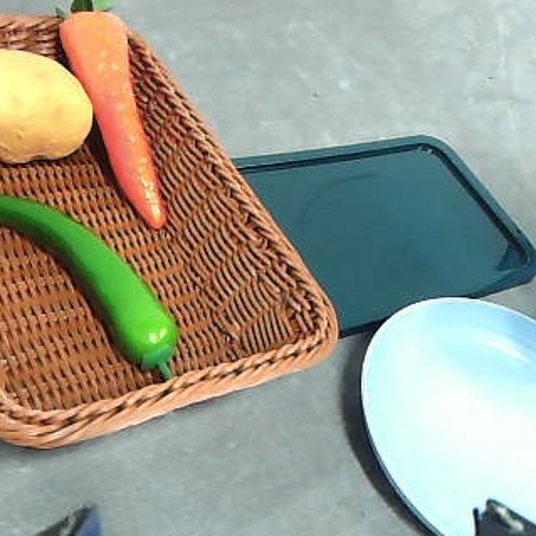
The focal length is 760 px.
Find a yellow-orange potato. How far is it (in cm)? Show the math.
Location: (7, 106)
Edges: (3, 161), (14, 50)
Size in pixels = sqrt((14 - 3)**2 + (161 - 50)**2) = 112 px
True size ~ 6.2 cm
Depth = focal length * true size / size in pixels = 760 * 6.2 / 112 = 42.1 cm
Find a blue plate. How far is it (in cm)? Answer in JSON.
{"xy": [481, 414], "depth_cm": 48.9}
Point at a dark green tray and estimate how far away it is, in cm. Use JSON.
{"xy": [388, 222], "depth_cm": 57.1}
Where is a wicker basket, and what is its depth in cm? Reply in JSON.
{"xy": [247, 330], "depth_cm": 43.9}
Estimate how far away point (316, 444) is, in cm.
43.7
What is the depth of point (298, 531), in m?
0.400
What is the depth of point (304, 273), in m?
0.422
